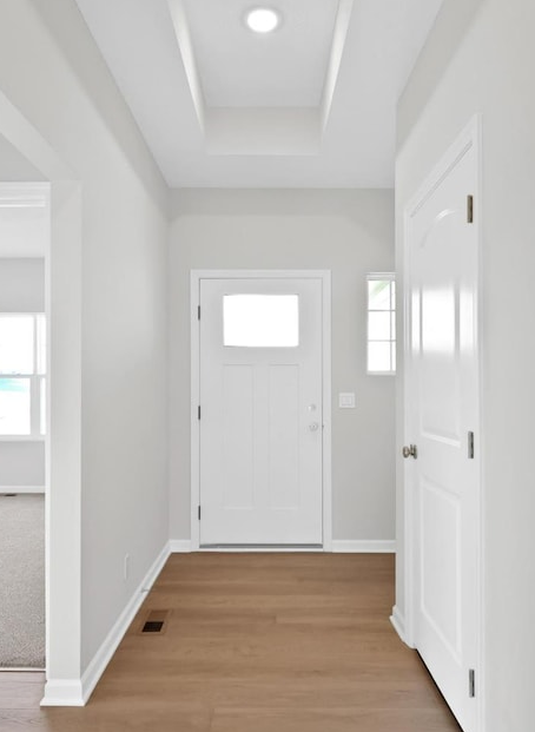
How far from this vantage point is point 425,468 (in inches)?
102

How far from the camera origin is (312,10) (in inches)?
112

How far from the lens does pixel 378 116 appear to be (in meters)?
3.31

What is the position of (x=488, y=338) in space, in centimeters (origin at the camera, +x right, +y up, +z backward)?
(67, 8, -187)

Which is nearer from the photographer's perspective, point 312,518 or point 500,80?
point 500,80

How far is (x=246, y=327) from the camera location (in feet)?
14.6

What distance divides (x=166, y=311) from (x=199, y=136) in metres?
1.29

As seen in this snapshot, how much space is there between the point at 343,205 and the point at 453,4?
2.22m

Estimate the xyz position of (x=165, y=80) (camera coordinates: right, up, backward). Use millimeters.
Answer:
(-486, 1356, -2942)

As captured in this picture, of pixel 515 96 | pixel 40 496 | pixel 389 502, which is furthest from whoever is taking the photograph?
pixel 40 496

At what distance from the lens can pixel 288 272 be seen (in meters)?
4.43

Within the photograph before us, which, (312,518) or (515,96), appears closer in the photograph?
(515,96)

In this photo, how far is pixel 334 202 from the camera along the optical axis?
446 centimetres

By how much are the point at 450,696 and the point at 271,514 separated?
7.51 ft

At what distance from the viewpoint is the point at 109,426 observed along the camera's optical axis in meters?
2.81

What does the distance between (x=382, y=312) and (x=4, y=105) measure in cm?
314

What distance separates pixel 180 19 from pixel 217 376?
2.36 m

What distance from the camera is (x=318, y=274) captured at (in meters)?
4.44

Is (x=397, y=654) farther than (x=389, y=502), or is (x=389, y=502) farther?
(x=389, y=502)

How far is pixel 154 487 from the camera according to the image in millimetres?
3929

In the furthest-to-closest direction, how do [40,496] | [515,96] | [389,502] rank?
[40,496] → [389,502] → [515,96]

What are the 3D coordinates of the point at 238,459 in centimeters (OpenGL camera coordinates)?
(-21, -68, -443)

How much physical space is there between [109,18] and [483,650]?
2.66m
